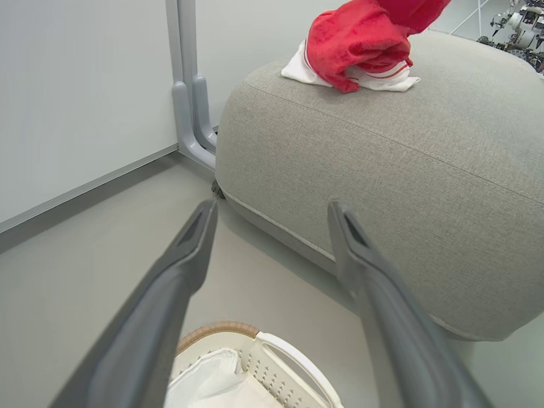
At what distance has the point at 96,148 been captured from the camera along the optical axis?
54.9 cm

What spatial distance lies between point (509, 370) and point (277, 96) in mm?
620

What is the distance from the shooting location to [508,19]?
8.704ft

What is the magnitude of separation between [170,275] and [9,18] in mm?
521

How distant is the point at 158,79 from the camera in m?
0.589

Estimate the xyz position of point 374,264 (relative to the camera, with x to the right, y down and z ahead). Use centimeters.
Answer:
(2.9, 1.7, 7.8)

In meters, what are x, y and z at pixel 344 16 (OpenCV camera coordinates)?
(0.103, -0.264, 0.375)

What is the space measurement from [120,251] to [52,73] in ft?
1.116

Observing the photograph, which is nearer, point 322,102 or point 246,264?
point 322,102

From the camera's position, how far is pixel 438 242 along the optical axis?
0.349 metres

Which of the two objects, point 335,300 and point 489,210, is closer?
point 489,210

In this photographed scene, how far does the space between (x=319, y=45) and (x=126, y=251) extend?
51.2 cm

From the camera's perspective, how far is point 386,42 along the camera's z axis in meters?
0.339

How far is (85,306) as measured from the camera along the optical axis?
458 mm

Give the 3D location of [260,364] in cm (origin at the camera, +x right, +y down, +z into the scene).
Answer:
(-1.4, 20.0, 34.6)

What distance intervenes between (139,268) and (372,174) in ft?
1.477

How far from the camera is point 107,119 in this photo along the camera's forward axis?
21.24 inches

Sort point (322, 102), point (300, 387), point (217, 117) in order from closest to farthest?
point (300, 387) → point (322, 102) → point (217, 117)

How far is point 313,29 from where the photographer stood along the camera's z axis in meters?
0.399

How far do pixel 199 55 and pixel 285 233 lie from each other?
1.604 ft

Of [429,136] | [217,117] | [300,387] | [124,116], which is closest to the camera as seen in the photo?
[300,387]

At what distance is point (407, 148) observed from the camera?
1.136ft

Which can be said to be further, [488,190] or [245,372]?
[245,372]
